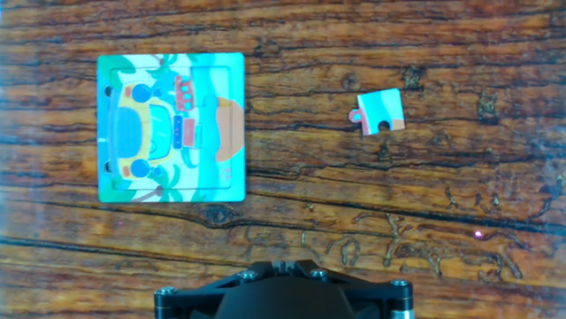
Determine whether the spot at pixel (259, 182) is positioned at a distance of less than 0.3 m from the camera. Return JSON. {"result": false}
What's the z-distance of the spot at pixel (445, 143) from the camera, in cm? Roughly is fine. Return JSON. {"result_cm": 40}
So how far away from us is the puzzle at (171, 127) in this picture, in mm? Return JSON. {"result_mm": 405}
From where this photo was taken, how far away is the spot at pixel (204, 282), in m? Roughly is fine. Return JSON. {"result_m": 0.41}
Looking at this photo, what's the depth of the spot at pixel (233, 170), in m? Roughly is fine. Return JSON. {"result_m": 0.40}
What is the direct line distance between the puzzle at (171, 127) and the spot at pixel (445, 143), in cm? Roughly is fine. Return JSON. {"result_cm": 27}
